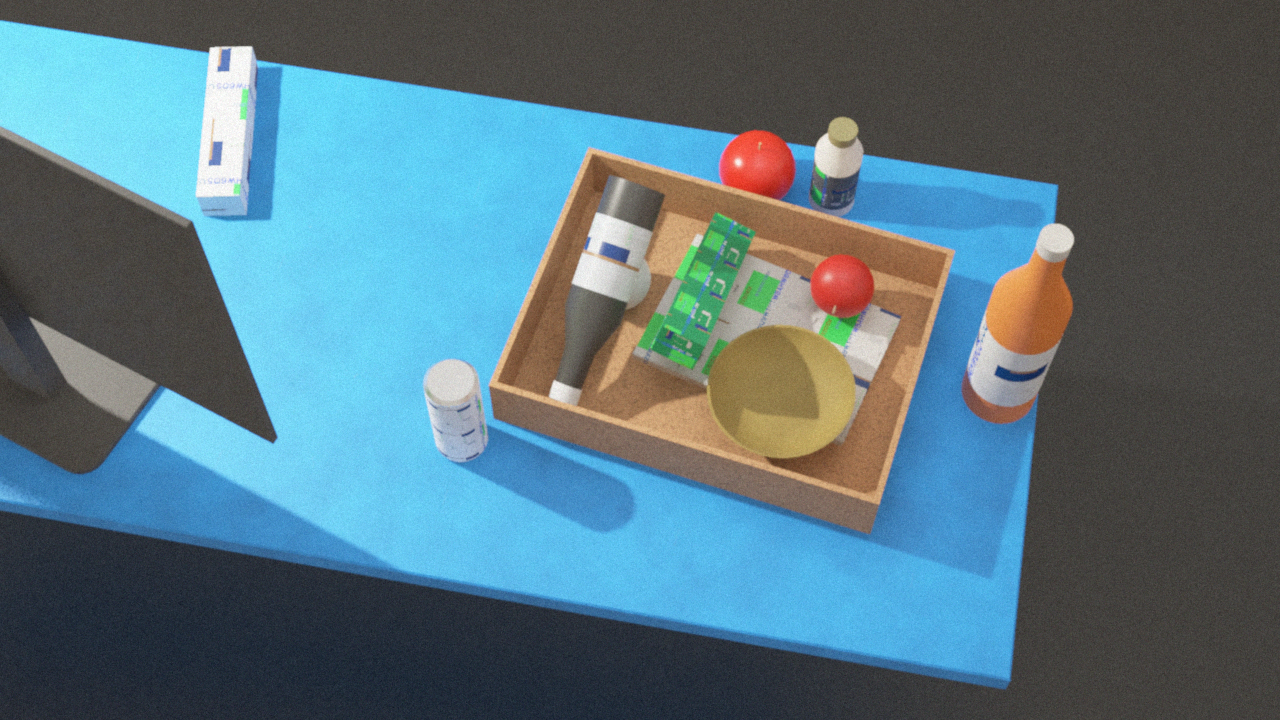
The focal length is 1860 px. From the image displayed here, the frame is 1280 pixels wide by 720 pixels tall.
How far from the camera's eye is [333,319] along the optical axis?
1.958 metres

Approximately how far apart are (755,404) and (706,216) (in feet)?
0.761

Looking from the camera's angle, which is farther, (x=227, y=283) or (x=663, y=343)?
(x=227, y=283)

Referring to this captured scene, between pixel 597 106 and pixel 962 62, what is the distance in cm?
57.7

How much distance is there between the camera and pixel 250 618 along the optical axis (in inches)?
97.44

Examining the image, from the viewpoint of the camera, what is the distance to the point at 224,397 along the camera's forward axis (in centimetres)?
168.9

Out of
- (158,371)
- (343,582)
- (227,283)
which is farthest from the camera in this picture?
(343,582)

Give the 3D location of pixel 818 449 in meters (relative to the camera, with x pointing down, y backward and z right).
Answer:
(0.089, -1.837, 0.177)

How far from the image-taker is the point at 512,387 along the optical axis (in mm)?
1837

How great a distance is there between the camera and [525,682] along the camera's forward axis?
2435mm

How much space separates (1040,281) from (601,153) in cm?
51.1

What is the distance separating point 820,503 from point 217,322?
62.4 cm

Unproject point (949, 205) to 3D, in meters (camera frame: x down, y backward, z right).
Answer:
(-0.169, -2.026, 0.338)

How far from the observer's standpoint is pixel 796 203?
202.7cm

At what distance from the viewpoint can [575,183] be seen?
1.949m

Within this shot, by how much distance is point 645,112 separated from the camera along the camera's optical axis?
2.860m

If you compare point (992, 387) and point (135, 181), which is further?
point (135, 181)
